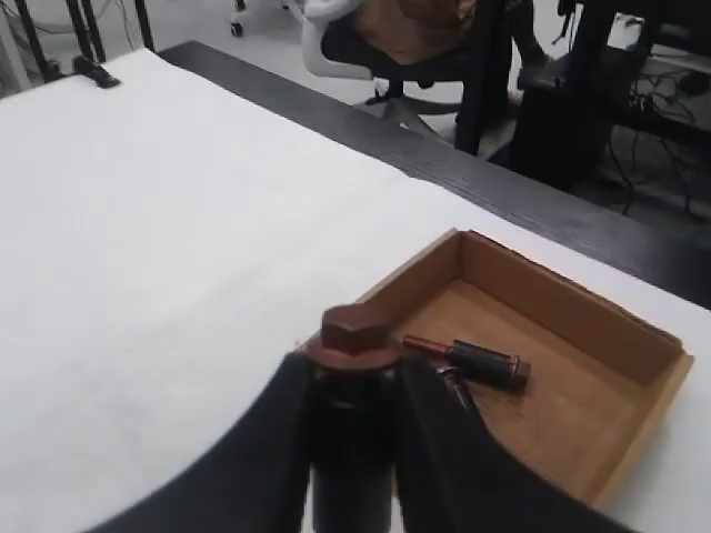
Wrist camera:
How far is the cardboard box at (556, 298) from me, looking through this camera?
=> 33.8 cm
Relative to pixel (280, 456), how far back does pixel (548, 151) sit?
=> 140.1 cm
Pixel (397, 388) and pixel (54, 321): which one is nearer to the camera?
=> pixel (397, 388)
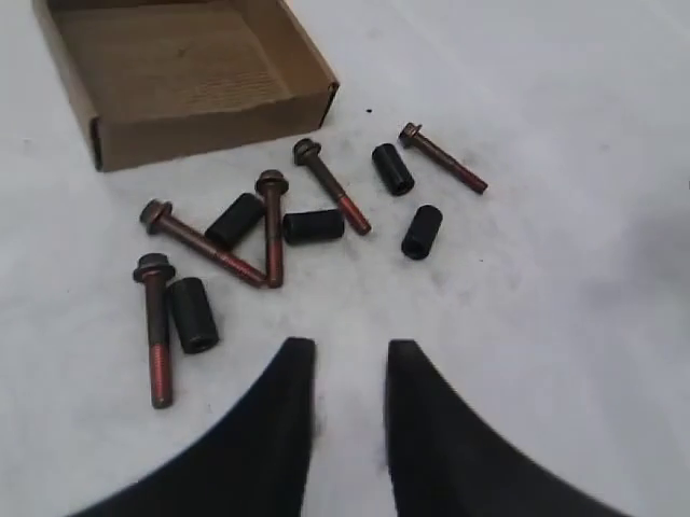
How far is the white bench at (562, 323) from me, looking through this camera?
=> 33.3 cm
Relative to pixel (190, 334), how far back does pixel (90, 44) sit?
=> 11.2 cm
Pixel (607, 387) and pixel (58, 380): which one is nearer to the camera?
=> pixel (58, 380)
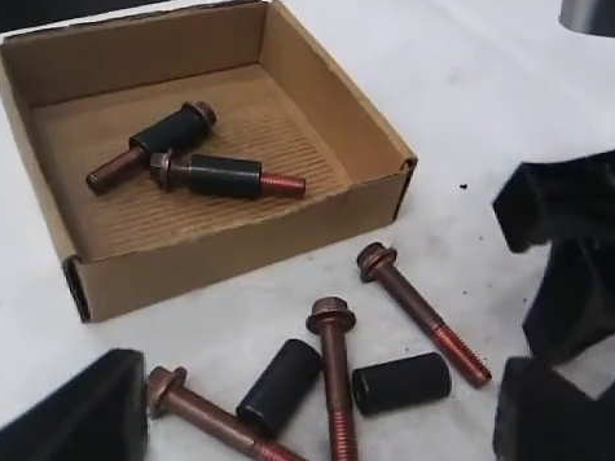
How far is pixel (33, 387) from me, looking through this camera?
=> 23.7 cm
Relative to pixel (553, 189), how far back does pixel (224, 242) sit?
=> 6.2 cm
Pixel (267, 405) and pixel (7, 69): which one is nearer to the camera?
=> pixel (267, 405)
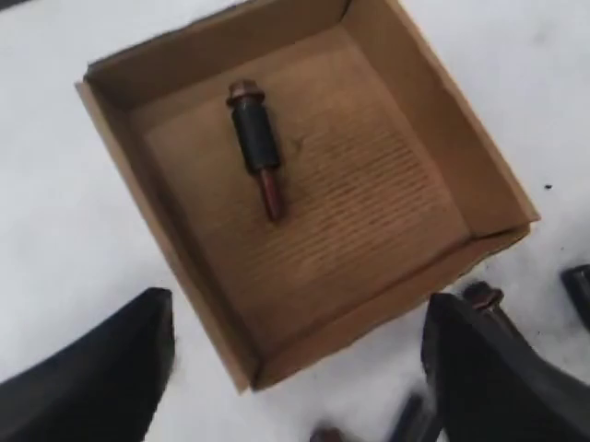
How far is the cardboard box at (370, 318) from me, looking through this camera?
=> 20.4 cm
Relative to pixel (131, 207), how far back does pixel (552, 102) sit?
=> 4.5 cm
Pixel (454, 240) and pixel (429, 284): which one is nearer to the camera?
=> pixel (429, 284)
